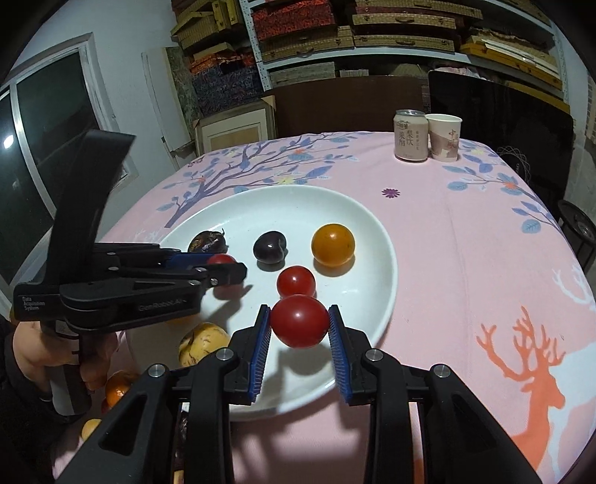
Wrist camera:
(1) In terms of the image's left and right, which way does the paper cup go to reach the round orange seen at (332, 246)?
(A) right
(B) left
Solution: B
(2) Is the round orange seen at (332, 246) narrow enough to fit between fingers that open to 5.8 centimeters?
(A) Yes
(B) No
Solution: A
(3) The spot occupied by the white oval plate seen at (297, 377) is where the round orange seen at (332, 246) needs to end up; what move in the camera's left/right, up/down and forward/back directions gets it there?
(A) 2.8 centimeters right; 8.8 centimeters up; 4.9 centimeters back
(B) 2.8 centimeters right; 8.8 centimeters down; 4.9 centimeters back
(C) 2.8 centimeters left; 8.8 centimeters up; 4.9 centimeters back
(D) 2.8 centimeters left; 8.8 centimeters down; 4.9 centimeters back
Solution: D
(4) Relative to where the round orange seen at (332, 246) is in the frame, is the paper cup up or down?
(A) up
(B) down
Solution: A
